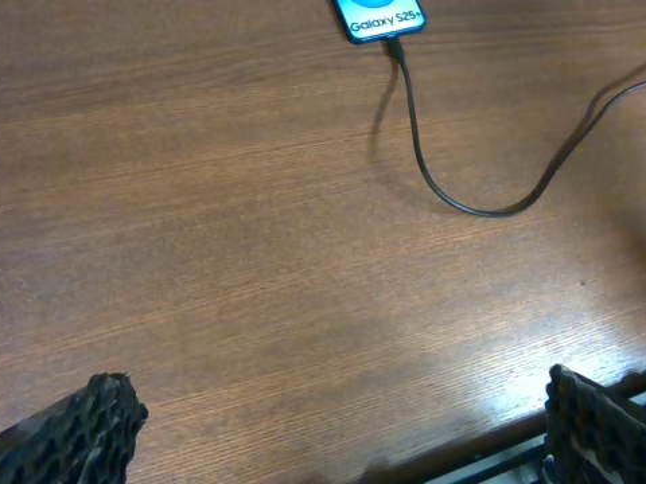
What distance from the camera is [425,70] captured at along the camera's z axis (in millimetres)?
384

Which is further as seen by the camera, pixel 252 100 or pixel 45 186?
pixel 252 100

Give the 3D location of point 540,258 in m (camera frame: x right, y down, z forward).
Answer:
(0.182, 0.014, 0.356)

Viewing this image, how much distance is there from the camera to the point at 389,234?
0.342 meters

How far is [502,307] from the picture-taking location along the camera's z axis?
0.340 meters

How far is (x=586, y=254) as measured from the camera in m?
0.363

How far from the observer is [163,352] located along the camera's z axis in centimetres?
29.8

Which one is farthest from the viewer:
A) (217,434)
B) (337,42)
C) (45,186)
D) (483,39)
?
(483,39)

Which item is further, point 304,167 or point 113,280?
point 304,167

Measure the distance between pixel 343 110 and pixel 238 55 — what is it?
0.316 ft

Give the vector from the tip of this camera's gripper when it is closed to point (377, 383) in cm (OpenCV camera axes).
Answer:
(3.5, 6.8, 21.7)

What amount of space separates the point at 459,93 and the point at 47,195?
0.336 meters

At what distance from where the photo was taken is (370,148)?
35.7 centimetres

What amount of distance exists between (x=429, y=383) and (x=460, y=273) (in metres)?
0.089

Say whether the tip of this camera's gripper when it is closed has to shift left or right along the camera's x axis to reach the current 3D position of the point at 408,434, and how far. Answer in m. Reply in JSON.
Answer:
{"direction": "right", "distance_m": 0.057}

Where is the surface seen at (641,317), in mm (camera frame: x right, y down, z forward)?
(273, 65, 356)

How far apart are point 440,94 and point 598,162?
161 mm

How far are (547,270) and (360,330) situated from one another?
168 millimetres

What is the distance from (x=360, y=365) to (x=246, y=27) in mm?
288

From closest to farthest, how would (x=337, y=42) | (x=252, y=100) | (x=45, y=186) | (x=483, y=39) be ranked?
(x=45, y=186) < (x=252, y=100) < (x=337, y=42) < (x=483, y=39)

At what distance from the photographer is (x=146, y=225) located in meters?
0.316

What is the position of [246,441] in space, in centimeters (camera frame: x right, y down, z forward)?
(-5.0, 13.3, 29.2)

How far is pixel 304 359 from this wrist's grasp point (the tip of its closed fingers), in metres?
0.221

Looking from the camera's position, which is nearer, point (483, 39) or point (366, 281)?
point (366, 281)

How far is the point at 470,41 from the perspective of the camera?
400 mm

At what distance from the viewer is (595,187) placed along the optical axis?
381 mm

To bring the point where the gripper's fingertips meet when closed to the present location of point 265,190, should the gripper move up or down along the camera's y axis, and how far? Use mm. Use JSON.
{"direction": "up", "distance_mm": 73}
